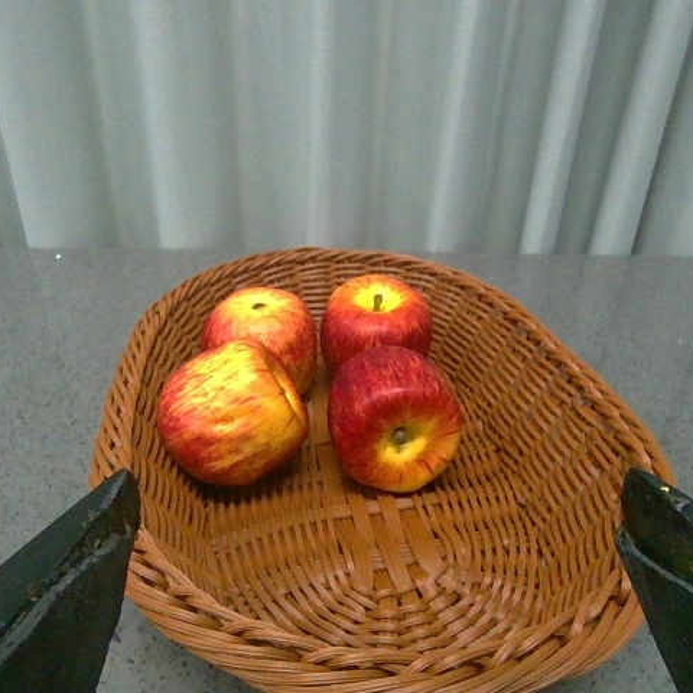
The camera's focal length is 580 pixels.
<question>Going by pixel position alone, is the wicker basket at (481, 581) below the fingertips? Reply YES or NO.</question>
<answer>YES</answer>
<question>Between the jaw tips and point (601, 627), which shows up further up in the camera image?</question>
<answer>the jaw tips</answer>
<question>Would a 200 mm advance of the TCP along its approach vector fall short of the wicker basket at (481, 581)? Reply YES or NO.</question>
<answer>NO</answer>
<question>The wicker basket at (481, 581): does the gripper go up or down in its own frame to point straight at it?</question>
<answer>down</answer>
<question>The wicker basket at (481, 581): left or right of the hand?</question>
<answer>right</answer>
